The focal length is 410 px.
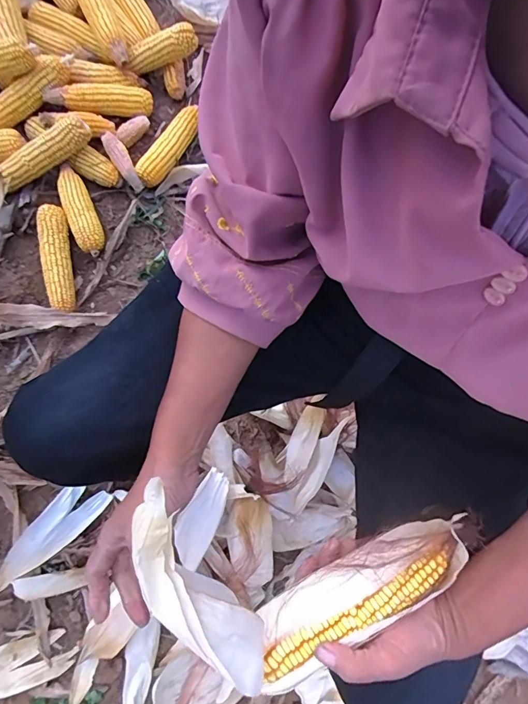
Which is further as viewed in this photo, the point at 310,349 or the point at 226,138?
the point at 310,349

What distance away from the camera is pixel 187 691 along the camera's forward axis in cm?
62.5

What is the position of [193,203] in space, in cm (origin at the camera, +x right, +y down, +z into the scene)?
(-5.7, -11.7, 32.7)

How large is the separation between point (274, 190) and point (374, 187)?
0.273 ft

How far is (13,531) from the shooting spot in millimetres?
672

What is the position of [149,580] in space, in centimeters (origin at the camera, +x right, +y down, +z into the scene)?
(-6.5, 13.0, 22.7)

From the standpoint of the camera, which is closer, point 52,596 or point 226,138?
point 226,138

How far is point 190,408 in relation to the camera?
34.1cm

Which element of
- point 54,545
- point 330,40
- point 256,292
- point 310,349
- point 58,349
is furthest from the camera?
point 58,349

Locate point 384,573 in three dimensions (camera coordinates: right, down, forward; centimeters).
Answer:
(9.1, 16.9, 31.3)

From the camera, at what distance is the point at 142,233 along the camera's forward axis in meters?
0.837

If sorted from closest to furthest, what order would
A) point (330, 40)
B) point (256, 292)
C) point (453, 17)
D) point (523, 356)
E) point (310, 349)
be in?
point (453, 17)
point (330, 40)
point (523, 356)
point (256, 292)
point (310, 349)

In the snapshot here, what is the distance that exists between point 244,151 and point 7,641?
0.866 m

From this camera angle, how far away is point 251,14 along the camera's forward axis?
18.9 cm

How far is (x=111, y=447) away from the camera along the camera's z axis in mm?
354

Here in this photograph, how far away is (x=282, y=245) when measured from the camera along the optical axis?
330 mm

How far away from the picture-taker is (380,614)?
309mm

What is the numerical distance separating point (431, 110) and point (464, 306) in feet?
0.482

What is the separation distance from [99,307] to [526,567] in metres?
0.760

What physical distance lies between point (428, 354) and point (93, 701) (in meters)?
0.800

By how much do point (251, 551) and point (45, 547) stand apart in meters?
0.345

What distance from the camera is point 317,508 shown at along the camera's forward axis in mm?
737
